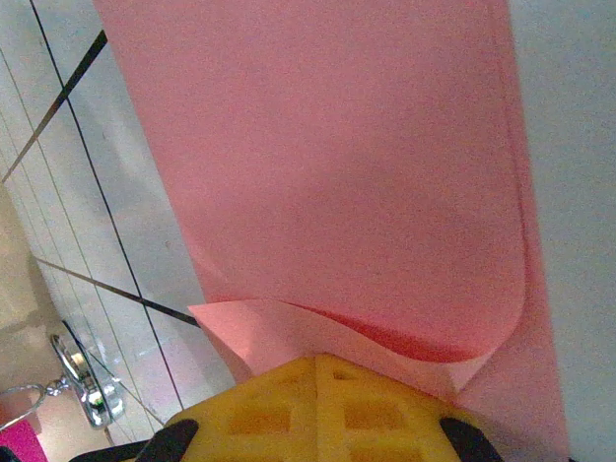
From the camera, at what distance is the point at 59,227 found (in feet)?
0.950

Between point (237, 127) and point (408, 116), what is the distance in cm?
4.3

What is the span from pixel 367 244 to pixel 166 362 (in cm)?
16.4

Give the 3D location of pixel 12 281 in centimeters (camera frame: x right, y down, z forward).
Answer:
(-41.1, 7.0, 53.4)

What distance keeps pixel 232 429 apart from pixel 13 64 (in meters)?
0.254

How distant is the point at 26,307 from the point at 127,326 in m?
0.431

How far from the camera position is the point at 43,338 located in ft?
1.842

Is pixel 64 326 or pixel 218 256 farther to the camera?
pixel 64 326

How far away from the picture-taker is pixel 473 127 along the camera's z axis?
4.9cm

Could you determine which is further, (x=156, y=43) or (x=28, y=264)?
(x=28, y=264)

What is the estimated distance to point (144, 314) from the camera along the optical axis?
0.639 feet

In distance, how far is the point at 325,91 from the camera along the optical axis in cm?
6.5

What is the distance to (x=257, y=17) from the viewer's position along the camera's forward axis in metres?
0.070

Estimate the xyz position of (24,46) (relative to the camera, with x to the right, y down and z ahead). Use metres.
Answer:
(-0.141, -0.092, 0.192)

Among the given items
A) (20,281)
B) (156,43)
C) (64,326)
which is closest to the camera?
(156,43)

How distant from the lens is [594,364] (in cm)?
4.8

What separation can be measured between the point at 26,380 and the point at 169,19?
0.648 m

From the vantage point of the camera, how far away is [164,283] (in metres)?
0.157

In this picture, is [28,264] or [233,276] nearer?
[233,276]

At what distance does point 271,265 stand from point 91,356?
0.410 meters

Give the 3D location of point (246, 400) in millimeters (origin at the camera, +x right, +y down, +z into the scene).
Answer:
(-11, 31, 70)

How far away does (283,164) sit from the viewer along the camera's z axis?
7.8cm

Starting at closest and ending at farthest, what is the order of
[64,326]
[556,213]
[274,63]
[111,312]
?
[556,213] < [274,63] < [111,312] < [64,326]
